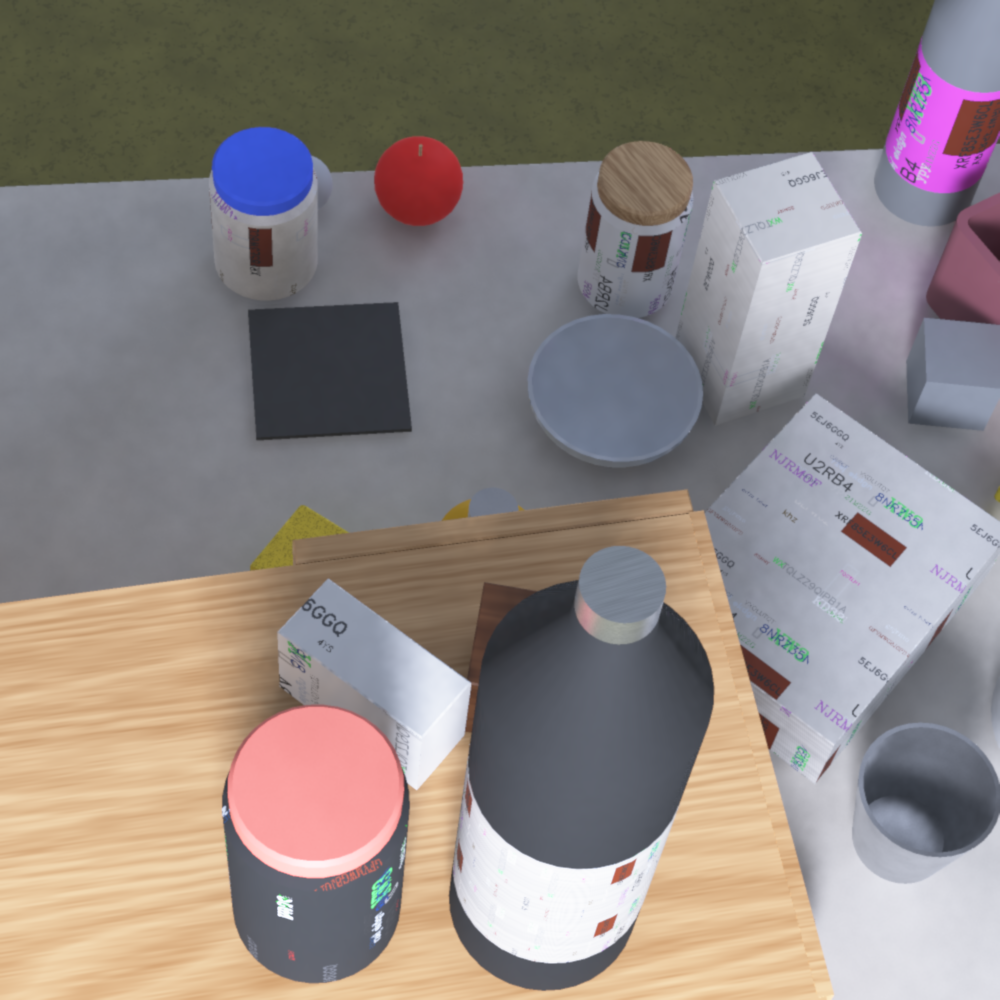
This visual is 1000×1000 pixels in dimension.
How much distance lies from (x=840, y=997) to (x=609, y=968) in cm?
36.5

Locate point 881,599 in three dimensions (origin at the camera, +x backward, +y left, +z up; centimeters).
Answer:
(-137.7, -24.4, -6.4)

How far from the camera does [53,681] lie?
3.413 ft

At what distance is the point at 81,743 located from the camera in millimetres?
1025

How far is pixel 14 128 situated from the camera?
236.0 centimetres

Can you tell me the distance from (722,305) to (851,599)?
214mm

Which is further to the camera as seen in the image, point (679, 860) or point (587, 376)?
point (587, 376)

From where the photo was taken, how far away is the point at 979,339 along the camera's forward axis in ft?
4.908

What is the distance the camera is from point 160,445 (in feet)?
4.819

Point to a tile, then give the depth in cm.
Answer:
[328, 371], 150.4 cm

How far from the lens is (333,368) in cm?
150.6

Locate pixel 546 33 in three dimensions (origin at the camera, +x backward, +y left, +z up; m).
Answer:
(-2.485, -0.054, 0.539)

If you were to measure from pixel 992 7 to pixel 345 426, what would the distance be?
518 millimetres

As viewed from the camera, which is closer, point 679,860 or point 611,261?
point 679,860

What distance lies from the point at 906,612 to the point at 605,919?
0.522 metres

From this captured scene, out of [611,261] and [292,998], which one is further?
[611,261]

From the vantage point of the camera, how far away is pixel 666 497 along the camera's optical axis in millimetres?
1117

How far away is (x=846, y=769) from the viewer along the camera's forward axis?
1.383 m
